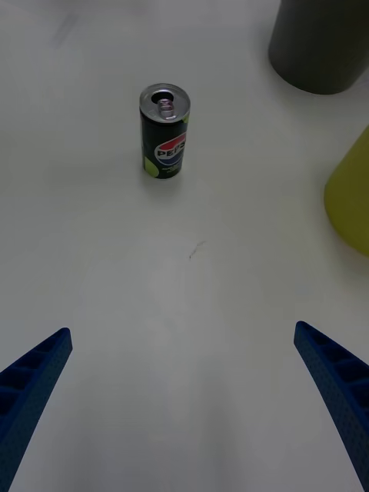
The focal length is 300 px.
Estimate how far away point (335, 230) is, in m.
0.382
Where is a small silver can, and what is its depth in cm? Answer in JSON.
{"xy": [164, 131], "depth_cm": 30.4}
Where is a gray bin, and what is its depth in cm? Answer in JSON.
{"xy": [321, 44], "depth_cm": 40.2}
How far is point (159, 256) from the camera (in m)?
0.343
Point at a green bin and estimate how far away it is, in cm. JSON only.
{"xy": [351, 199], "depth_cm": 34.1}
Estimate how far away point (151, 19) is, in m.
0.490
